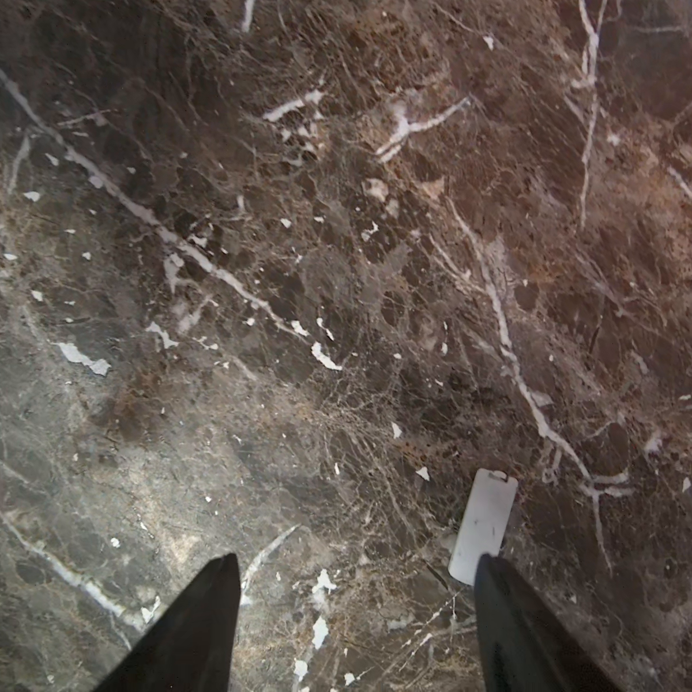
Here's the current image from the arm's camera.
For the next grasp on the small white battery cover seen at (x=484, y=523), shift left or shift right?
My answer: right.
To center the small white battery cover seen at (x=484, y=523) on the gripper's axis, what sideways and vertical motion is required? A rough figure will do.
It's 8 cm to the right and 9 cm down.
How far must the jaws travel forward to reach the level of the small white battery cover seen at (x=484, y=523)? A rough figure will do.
9 cm more.
